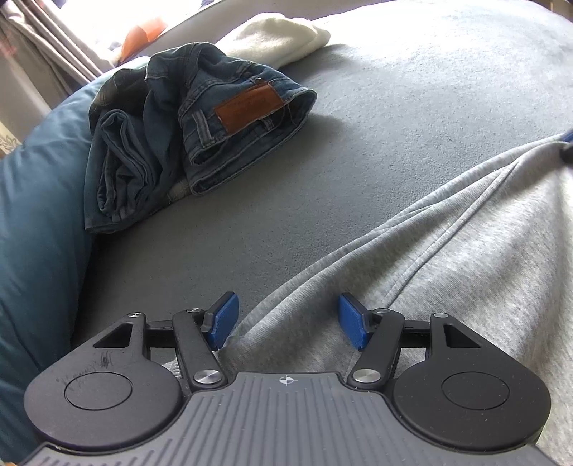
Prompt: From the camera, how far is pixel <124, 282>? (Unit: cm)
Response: 26.1 centimeters.

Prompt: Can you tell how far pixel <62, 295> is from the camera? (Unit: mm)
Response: 209 millimeters.

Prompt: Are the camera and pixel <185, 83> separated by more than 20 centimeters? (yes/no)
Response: Yes.

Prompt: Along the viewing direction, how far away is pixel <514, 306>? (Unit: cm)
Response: 10.7 centimeters.

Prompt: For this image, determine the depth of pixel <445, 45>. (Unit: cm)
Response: 26.4 centimeters.

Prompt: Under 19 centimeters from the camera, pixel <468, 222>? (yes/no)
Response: Yes.

